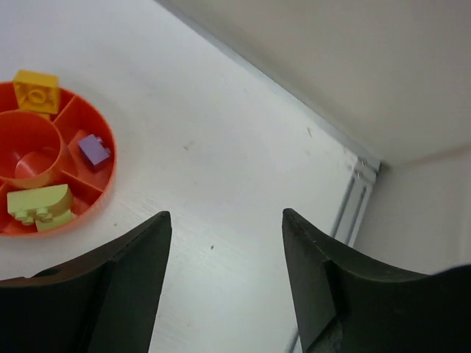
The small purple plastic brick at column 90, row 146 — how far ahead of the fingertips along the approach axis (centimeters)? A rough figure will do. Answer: 15
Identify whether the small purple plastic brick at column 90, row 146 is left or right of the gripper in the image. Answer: left
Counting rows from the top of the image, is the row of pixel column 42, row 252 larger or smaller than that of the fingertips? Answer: larger
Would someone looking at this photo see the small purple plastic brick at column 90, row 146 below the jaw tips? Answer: no
